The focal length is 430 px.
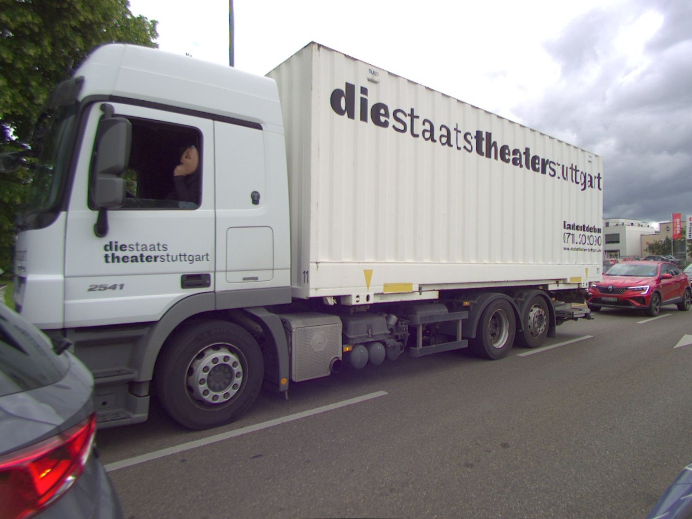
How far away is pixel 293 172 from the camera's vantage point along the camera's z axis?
477 cm

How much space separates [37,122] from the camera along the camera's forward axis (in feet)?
12.4

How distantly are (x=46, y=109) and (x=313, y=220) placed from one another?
250cm

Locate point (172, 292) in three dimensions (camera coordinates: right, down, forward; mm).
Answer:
(-1455, 264, 3634)

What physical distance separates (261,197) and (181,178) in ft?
2.46

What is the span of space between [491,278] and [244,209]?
399 cm

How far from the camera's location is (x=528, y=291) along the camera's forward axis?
7441 millimetres

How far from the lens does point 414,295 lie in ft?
17.9

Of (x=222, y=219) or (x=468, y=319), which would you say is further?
(x=468, y=319)

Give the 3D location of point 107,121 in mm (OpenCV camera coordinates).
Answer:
(-2016, -1124, 3662)

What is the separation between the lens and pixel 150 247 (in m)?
3.50

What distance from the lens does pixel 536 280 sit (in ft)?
24.3

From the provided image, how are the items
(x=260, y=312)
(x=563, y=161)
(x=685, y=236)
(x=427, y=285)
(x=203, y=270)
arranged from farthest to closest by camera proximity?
(x=685, y=236), (x=563, y=161), (x=427, y=285), (x=260, y=312), (x=203, y=270)

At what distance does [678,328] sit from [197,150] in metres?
10.6

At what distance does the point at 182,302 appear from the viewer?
3.64 m

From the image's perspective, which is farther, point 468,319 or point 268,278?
point 468,319

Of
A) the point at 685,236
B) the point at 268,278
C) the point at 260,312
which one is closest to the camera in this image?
the point at 268,278

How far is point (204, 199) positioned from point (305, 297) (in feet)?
4.71

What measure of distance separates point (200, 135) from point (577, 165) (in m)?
7.27

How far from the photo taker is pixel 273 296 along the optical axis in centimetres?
417

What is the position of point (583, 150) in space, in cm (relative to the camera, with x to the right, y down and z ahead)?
(468, -207, 835)

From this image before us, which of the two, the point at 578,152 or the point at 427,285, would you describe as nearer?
the point at 427,285

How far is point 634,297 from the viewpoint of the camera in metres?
11.8
